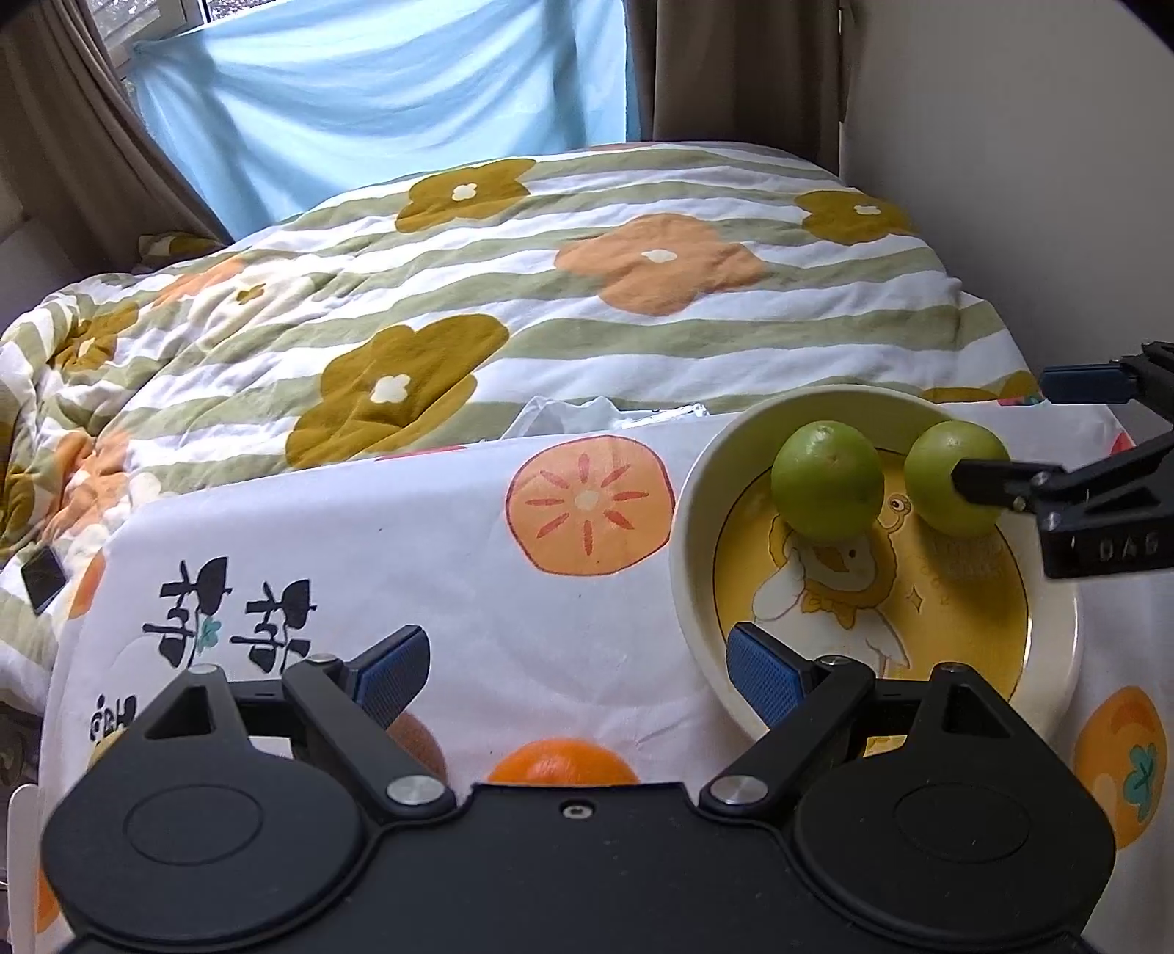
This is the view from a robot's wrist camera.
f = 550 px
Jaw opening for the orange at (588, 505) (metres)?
0.082
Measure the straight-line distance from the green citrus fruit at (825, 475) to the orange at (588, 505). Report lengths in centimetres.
11.5
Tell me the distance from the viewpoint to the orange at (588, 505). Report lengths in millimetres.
270
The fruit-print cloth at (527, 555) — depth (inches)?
10.2
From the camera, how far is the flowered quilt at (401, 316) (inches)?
28.0
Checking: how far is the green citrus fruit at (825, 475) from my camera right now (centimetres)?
21.0
